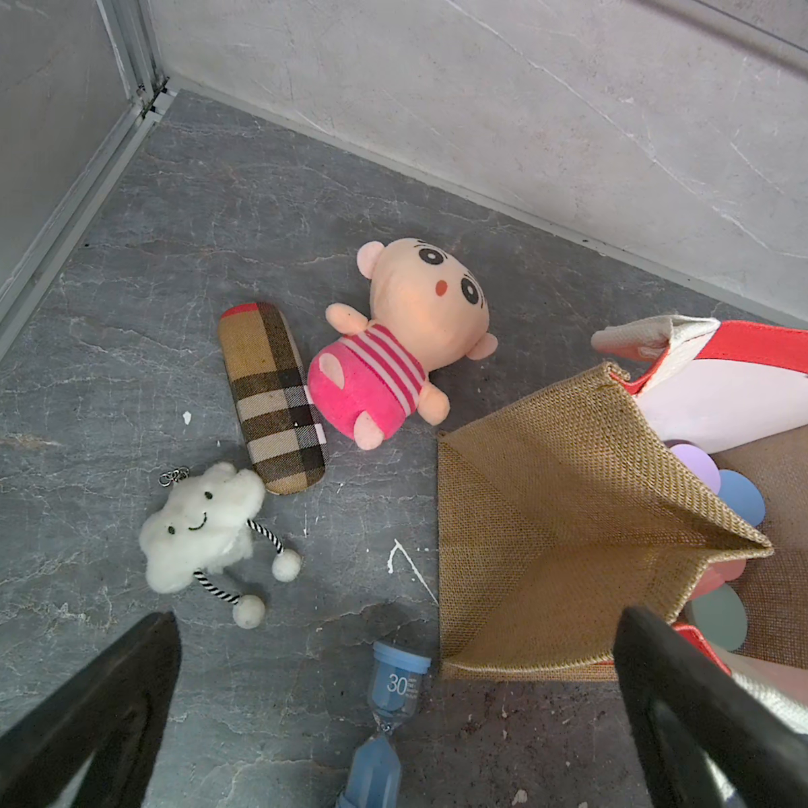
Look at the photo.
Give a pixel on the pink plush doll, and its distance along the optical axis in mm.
(402, 335), 372 mm
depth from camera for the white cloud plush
Roughly 321 mm.
